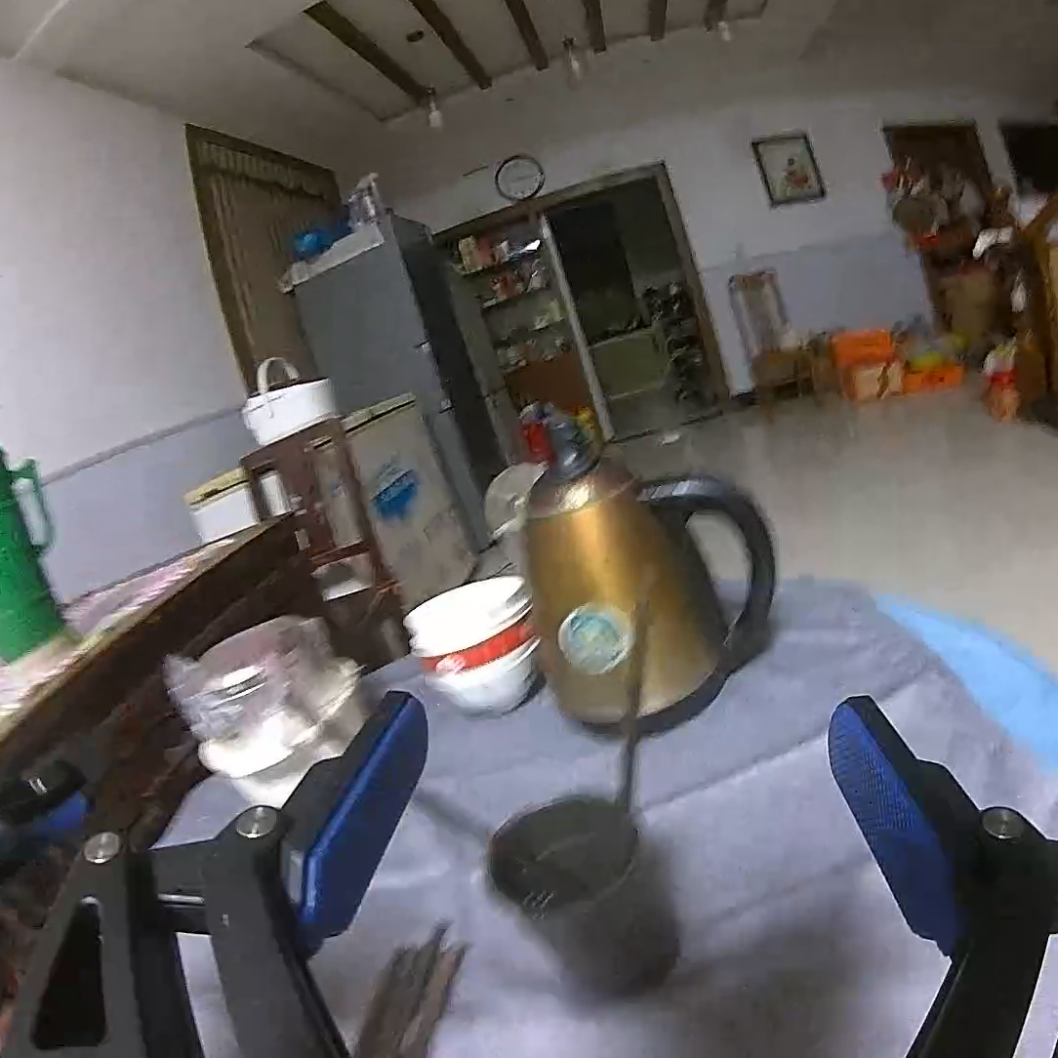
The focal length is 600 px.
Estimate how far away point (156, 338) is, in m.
1.620
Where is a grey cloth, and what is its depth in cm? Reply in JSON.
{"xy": [797, 996], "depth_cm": 22.4}
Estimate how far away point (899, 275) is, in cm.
407.0
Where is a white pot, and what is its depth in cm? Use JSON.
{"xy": [294, 406], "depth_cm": 165.7}
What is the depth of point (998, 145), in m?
3.549
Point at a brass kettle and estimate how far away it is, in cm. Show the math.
Location: (608, 543)
Edges: (528, 565), (771, 598)
Apparent span = √((771 − 528)² + (598 − 565)²) = 245 px
Actual span ≈ 19.5 cm
Depth = focal length × actual span / apparent span = 600 × 19.5 / 245 = 47.8 cm
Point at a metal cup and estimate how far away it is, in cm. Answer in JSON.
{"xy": [575, 864], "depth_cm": 27.1}
